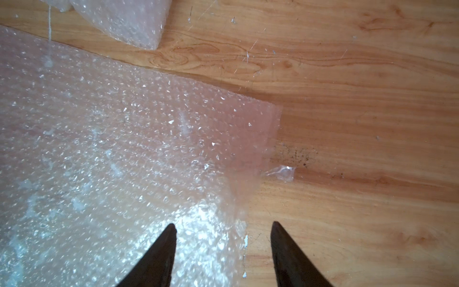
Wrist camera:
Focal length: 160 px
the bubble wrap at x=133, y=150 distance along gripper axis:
9.2 cm
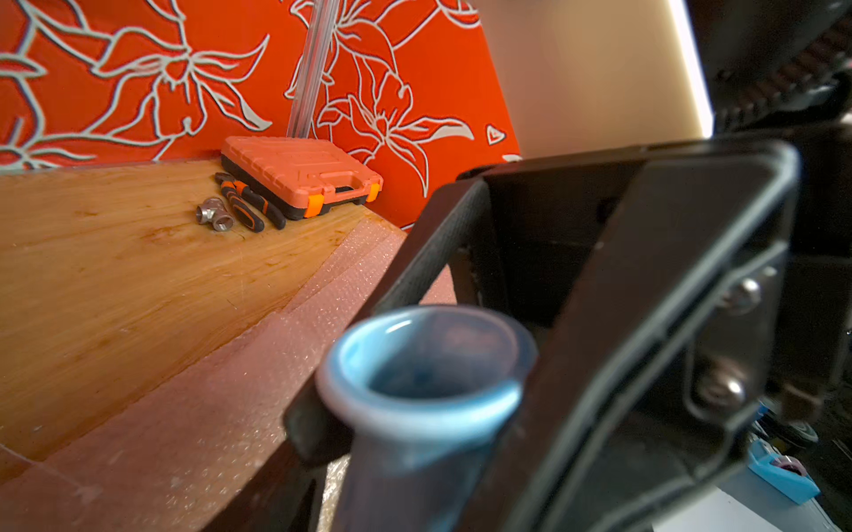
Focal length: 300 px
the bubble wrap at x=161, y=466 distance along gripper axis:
6.4 cm
